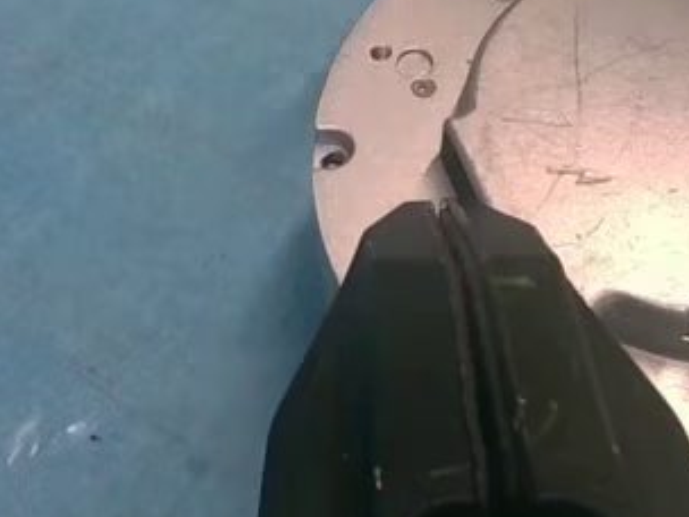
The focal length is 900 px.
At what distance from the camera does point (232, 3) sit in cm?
17.6

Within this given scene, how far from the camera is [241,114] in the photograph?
0.161 metres

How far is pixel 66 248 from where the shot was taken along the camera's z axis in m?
0.144

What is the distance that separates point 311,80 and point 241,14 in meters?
0.023

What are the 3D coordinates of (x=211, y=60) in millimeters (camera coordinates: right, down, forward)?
(-25, -38, 167)

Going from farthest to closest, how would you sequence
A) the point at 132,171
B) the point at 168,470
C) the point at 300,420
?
the point at 132,171
the point at 168,470
the point at 300,420

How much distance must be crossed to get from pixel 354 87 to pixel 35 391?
64 mm

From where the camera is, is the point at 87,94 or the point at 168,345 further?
the point at 87,94

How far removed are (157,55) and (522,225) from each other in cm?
9.8

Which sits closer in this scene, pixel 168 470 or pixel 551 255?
pixel 551 255

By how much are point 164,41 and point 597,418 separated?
128 millimetres

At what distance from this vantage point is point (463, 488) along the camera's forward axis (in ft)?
0.198

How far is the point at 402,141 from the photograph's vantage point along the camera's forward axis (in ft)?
0.375

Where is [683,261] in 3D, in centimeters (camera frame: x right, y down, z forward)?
(3.7, 0.0, 9.8)

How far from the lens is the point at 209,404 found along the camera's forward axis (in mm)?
132

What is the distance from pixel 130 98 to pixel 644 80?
93 millimetres

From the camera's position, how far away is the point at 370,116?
117 mm

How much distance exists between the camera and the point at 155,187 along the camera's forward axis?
0.151 m

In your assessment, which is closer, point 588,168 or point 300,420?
point 300,420

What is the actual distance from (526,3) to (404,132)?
2.5 centimetres

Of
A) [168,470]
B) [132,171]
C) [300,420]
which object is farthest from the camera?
[132,171]

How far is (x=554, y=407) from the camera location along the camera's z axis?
0.066 m

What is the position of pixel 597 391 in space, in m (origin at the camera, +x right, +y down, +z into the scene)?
(0.019, 0.010, 0.068)
